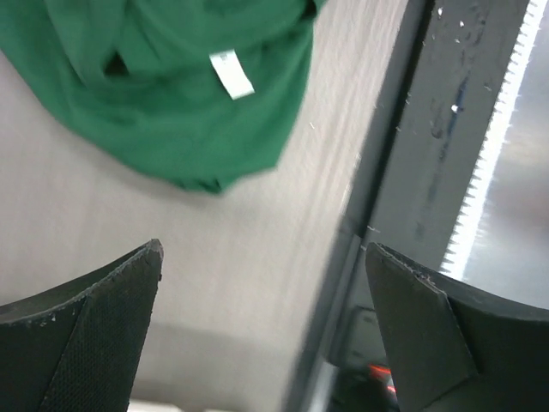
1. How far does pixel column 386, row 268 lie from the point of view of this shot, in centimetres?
12.5
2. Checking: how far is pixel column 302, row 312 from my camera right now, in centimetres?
35.2
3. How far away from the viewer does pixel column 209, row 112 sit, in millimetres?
262
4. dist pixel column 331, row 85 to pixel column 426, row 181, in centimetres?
14.6
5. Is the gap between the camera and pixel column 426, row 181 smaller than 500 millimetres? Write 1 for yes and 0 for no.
1
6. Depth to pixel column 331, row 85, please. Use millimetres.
330
